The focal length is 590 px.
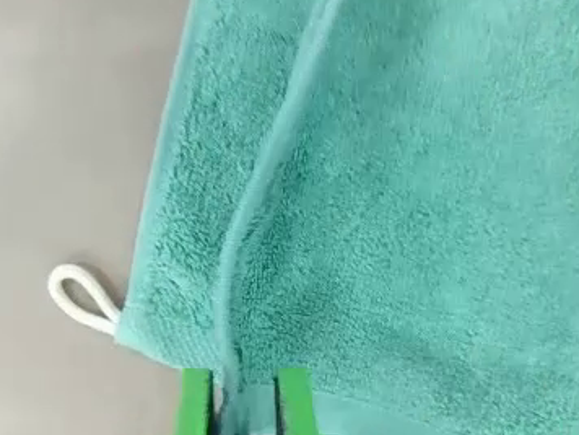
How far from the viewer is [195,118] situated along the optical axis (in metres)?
0.192

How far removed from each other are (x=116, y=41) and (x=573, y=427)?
0.713ft

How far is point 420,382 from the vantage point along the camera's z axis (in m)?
0.193

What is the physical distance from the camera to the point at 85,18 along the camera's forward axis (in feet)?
0.628

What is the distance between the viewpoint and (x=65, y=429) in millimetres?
218

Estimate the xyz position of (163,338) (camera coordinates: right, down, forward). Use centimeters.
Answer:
(-4.5, 4.3, 20.6)

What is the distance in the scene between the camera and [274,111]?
7.46 inches

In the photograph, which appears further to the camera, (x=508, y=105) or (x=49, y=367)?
(x=49, y=367)

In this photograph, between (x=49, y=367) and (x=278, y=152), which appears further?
(x=49, y=367)

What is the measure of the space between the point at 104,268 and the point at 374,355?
100 millimetres

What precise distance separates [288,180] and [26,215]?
9.9 cm

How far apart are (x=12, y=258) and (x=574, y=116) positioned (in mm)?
209

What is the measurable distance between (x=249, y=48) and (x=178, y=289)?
0.280 feet

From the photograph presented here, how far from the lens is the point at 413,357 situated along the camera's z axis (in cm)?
19.4

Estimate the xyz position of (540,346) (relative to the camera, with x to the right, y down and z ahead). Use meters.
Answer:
(0.089, 0.044, 0.193)

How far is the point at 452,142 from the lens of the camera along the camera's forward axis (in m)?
0.186

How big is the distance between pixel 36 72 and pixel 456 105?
14.6cm

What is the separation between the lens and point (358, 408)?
0.192m

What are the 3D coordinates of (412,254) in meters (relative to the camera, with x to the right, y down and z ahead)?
(0.041, 0.012, 0.192)

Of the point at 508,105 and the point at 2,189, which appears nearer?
the point at 508,105

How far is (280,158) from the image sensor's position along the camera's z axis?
19.1 cm
